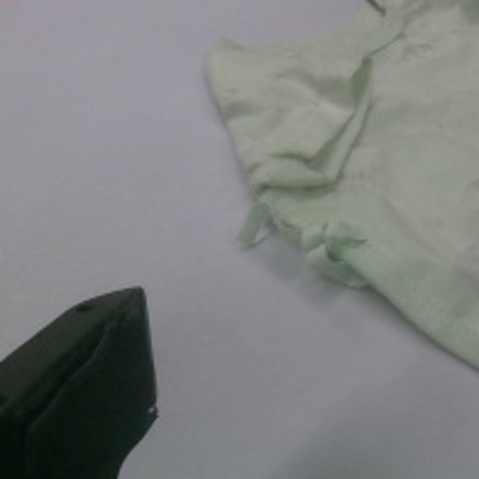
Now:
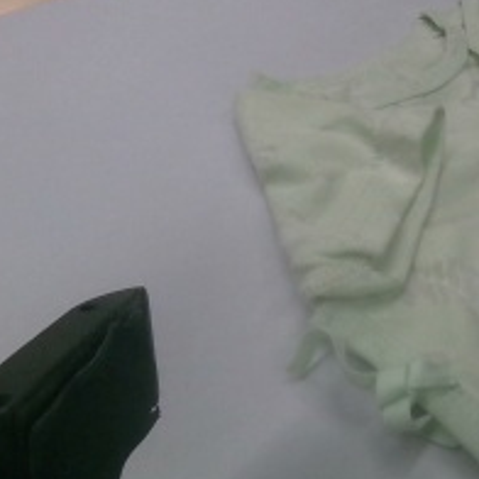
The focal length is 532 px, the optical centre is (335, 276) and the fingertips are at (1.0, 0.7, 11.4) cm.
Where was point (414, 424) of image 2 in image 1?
[331, 264]
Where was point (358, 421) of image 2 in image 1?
[291, 275]
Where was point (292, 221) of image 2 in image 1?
[246, 139]
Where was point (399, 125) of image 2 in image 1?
[335, 70]
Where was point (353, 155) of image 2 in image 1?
[299, 96]
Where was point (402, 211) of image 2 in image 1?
[335, 132]
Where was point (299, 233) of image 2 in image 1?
[251, 145]
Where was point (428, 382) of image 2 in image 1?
[342, 234]
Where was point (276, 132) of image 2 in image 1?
[236, 79]
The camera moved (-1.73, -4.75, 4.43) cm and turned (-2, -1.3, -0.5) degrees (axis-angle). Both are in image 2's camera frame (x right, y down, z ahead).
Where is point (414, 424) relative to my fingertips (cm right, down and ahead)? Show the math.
In image 1: (331, 264)
Lens distortion: small
With the camera's turn undone = (331, 264) rotated by (2, 1.3, 0.5) degrees = (343, 245)
Shift in y = 245 − 424 = -179 px
Pixels from centre = 245 − 276 = -31 px
Depth = (focal length × move down − pixels from centre × move ahead) / shift = (532 × (-4.75) − (-31) × 4.43) / (-179) = (-2527 − (-137.33)) / (-179) = -2389.67 / (-179) = 13.4 cm
Right of the camera = (x − centre x) × depth / focal length = (414 − 335) × 13.4 / 532 = 2.0 cm
Down from the camera = (y − centre y) × depth / focal length = (424 − 276) × 13.4 / 532 = 3.7 cm
Offset = (right, down, depth) − fingertips = (2.0, 3.7, 13.4) − (1.0, 0.7, 11.4) = (1.0, 3.0, 2.0) cm
Is that point where the fingertips would close? no
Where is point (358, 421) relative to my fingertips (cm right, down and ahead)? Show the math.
In image 1: (291, 275)
Lens distortion: small
With the camera's turn undone = (291, 275) rotated by (2, 1.3, 0.5) degrees = (303, 256)
Shift in y = 256 − 421 = -165 px
Pixels from centre = 256 − 276 = -20 px
Depth = (focal length × move down − pixels from centre × move ahead) / shift = (532 × (-4.75) − (-20) × 4.43) / (-165) = (-2527 − (-88.6)) / (-165) = -2438.4 / (-165) = 14.8 cm
Right of the camera = (x − centre x) × depth / focal length = (358 − 335) × 14.8 / 532 = 0.6 cm
Down from the camera = (y − centre y) × depth / focal length = (421 − 276) × 14.8 / 532 = 4.0 cm
Offset = (right, down, depth) − fingertips = (0.6, 4.0, 14.8) − (1.0, 0.7, 11.4) = (-0.4, 3.3, 3.4) cm
Is that point where the fingertips would close? no
